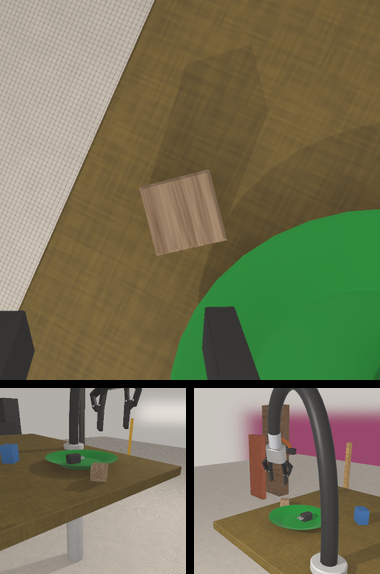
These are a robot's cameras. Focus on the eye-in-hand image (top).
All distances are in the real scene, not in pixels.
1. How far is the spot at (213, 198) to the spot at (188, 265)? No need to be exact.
The distance is about 6 cm.
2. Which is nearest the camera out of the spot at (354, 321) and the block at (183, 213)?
The nearer one is the block at (183, 213).
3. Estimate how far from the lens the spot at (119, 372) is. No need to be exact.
That's 23 cm.
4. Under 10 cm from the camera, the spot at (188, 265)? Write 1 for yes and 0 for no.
0
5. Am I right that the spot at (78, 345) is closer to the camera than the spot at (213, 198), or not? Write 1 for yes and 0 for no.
0
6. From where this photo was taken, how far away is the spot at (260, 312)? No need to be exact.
The camera is 22 cm from the spot at (260, 312).
